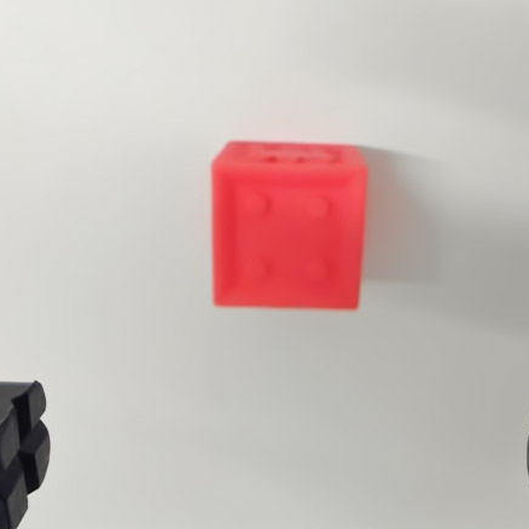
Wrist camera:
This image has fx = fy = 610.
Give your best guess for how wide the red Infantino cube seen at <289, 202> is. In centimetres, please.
approximately 5.3cm

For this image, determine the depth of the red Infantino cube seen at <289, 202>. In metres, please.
approximately 0.212m

